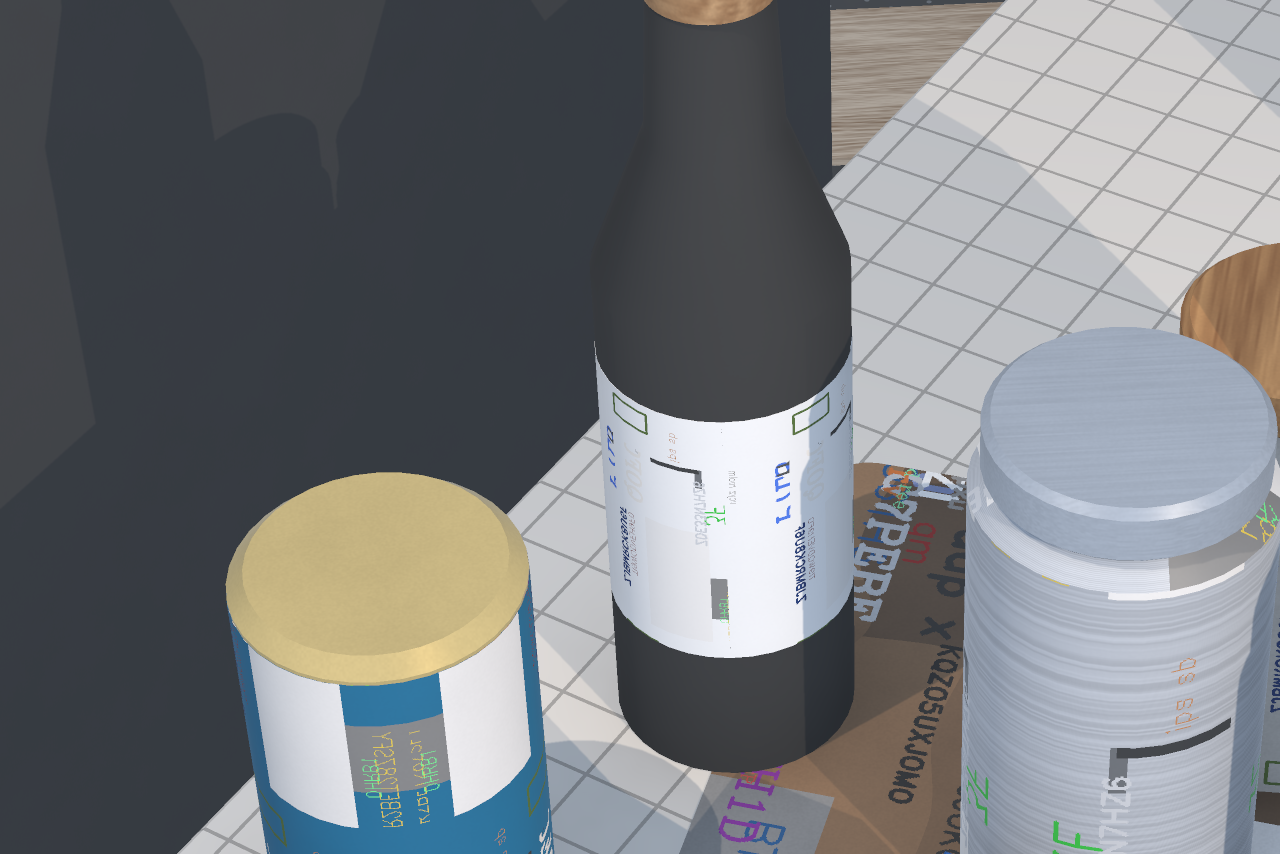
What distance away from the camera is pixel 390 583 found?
0.800 meters

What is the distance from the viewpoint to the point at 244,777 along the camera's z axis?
4.566ft

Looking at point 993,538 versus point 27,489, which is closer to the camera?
point 993,538

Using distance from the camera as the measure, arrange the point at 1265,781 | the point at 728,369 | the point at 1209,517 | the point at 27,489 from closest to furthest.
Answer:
the point at 1209,517 < the point at 728,369 < the point at 1265,781 < the point at 27,489

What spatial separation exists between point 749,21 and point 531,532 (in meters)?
0.233

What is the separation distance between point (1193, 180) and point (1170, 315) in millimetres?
63

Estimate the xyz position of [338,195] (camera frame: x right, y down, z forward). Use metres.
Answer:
(-0.106, -0.082, 1.311)

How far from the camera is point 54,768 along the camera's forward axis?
127.9cm

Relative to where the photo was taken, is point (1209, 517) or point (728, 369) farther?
point (728, 369)

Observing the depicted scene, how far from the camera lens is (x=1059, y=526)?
0.777 metres

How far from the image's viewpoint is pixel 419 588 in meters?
0.798

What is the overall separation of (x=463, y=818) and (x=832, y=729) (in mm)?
141

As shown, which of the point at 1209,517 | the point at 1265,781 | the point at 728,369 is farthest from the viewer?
the point at 1265,781

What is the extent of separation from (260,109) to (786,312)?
1.497 feet

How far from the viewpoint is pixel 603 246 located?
84.4 centimetres

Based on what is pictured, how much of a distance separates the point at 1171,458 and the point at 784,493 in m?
0.114

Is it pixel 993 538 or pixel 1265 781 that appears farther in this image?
pixel 1265 781

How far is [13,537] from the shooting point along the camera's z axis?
1211 millimetres

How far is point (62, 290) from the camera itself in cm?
118.9

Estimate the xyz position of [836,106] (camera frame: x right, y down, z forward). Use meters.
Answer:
(0.130, -0.211, 2.454)

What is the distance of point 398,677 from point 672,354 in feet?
0.341

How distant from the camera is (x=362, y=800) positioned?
807 millimetres

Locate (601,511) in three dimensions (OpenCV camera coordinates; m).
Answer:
(-0.010, 0.023, 0.996)
